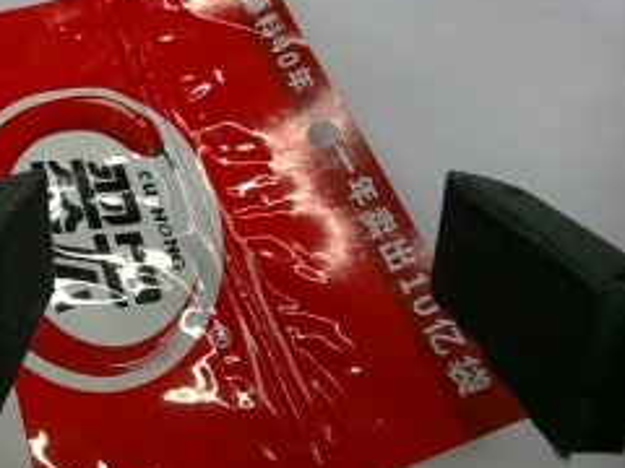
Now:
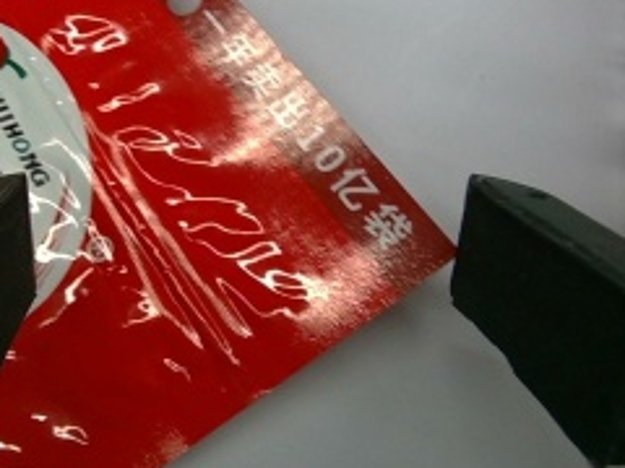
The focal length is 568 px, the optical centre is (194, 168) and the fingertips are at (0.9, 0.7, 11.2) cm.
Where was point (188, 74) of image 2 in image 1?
[316, 200]
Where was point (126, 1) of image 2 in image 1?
[272, 122]
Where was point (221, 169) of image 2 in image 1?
[330, 290]
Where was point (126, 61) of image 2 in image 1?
[264, 175]
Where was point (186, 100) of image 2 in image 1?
[309, 222]
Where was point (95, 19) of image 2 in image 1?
[243, 131]
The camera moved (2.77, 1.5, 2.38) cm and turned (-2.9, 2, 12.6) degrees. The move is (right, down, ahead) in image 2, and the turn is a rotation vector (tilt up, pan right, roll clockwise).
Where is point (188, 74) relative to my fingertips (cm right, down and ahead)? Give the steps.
Same point in image 1: (316, 200)
Lens distortion: small
Without the rotation = (316, 200) rotated by (2.9, -2, -12.6) degrees = (296, 146)
Parallax in x = 296 - 188 = 108 px
Pixels from centre = 296 - 194 = 102 px
Depth = (focal length × move right - pixels from centre × move ahead) / parallax = (568 × 2.77 - 102 × 2.38) / 108 = (1573.36 - 242.76) / 108 = 1330.6 / 108 = 12.3 cm
Right of the camera = (x - centre x) × depth / focal length = (188 - 194) × 12.3 / 568 = -0.1 cm
Down from the camera = (y - centre y) × depth / focal length = (74 - 168) × 12.3 / 568 = -2.0 cm
From the fingertips = (right, down, depth) - fingertips = (-0.1, -2.0, 12.3) - (0.9, 0.7, 11.2) = (-1.0, -2.7, 1.1) cm
If I closed now, would that point be between the fingertips? no
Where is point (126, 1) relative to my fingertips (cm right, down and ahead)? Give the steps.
Same point in image 1: (272, 122)
Lens distortion: small
Without the rotation = (272, 122) rotated by (2.9, -2, -12.6) degrees = (237, 80)
Parallax in x = 237 - 126 = 111 px
Pixels from centre = 237 - 194 = 43 px
Depth = (focal length × move right - pixels from centre × move ahead) / parallax = (568 × 2.77 - 43 × 2.38) / 111 = (1573.36 - 102.34) / 111 = 1471.02 / 111 = 13.3 cm
Right of the camera = (x - centre x) × depth / focal length = (126 - 194) × 13.3 / 568 = -1.6 cm
Down from the camera = (y - centre y) × depth / focal length = (1 - 168) × 13.3 / 568 = -3.9 cm
From the fingertips = (right, down, depth) - fingertips = (-1.6, -3.9, 13.3) - (0.9, 0.7, 11.2) = (-2.5, -4.6, 2.1) cm
If I closed now, would that point be between the fingertips? no
